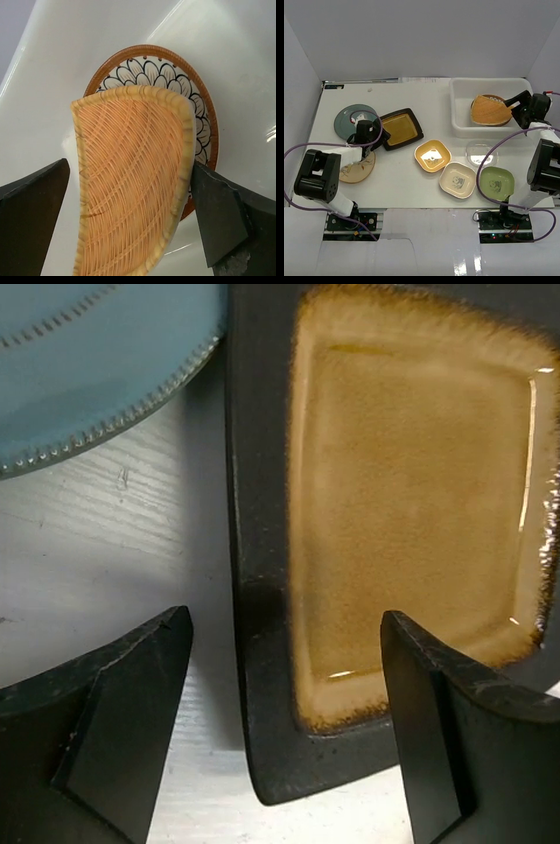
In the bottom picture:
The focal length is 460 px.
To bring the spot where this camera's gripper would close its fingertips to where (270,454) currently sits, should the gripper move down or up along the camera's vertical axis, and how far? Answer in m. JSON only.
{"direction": "up", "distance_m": 0.051}

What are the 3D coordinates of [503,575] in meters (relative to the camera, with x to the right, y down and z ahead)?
(0.113, 0.006, 0.225)

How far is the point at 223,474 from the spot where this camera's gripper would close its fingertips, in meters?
0.053

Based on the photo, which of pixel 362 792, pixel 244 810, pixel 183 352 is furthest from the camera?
pixel 362 792

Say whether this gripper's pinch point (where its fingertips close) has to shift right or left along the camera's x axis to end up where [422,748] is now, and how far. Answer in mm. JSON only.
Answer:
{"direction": "right", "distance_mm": 29}

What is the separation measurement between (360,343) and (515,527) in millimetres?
126

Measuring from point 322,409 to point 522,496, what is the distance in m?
0.126

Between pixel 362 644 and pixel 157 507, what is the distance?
97mm

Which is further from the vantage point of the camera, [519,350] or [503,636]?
[503,636]

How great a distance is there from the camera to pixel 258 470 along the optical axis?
5.38 inches

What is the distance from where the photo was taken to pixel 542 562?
0.745ft

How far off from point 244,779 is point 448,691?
0.402 ft

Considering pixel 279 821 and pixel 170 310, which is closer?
pixel 170 310

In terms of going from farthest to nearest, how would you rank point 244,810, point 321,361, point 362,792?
1. point 362,792
2. point 244,810
3. point 321,361

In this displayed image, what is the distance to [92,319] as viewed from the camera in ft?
0.391

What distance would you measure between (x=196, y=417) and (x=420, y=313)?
0.090 metres

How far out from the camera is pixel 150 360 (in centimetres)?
12.2

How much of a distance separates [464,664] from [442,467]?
123 mm

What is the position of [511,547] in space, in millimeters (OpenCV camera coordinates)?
(117, -9, 225)

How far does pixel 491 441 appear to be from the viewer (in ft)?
0.677

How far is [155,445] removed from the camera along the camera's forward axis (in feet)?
0.469

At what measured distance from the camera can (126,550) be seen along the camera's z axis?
144mm

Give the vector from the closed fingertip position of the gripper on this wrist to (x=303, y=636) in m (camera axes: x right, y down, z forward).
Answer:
(0.008, 0.009, 0.020)

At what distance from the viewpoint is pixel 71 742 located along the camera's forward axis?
77 millimetres

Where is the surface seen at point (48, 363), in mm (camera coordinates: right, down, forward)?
(-57, -49, 114)

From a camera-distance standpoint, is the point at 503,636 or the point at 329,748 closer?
the point at 329,748

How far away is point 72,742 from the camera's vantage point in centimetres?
7.7
